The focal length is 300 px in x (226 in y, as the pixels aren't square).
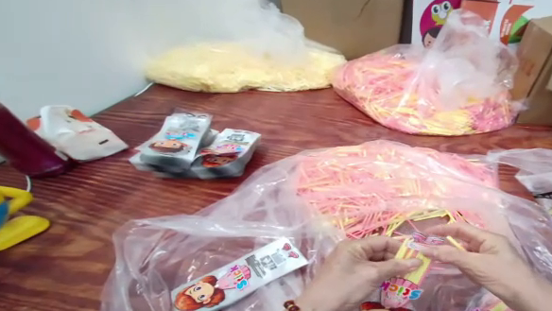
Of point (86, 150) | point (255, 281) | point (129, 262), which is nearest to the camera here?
point (255, 281)

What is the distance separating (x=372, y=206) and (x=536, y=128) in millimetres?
590

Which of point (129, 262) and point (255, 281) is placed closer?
point (255, 281)

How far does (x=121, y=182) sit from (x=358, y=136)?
477 millimetres

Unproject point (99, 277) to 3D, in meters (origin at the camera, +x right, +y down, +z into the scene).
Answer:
(-0.233, 0.228, 0.479)

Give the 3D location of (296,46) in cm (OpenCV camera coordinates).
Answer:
(7.5, -41.0, 97.6)

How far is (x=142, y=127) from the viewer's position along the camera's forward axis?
2.722ft

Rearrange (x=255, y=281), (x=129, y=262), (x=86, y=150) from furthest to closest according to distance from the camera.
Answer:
(x=86, y=150), (x=129, y=262), (x=255, y=281)

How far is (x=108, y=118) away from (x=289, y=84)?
459 mm

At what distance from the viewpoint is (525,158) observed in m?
0.483

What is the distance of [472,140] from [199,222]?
63.4cm

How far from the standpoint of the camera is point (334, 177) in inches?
20.76

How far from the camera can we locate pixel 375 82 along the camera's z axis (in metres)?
0.790

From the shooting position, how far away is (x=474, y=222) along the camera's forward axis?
397mm

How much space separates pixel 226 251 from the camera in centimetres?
45.9

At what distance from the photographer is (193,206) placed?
1.856 feet

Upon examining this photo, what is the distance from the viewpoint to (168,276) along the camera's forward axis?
1.438 ft

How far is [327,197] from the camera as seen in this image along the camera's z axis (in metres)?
0.490

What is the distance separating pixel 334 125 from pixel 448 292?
57.8 centimetres

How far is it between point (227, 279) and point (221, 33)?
90.9 centimetres

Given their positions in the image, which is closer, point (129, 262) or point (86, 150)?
point (129, 262)

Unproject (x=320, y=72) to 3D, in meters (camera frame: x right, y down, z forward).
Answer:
(0.147, -0.338, 1.003)
